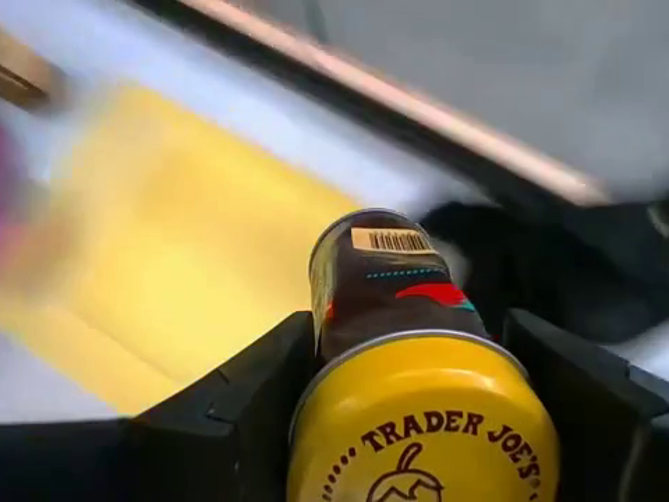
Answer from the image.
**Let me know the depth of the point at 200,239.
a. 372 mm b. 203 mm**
a.

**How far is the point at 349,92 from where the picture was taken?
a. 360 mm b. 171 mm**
a.

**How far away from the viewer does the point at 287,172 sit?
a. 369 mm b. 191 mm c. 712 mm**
a.

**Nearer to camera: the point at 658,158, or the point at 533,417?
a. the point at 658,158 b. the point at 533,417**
b.

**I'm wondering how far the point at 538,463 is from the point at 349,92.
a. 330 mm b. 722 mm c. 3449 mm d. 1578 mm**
a.

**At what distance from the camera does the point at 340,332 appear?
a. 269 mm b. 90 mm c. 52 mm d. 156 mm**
b.

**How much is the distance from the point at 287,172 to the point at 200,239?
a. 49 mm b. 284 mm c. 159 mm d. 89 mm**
d.

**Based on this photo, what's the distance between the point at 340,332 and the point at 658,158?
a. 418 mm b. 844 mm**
a.

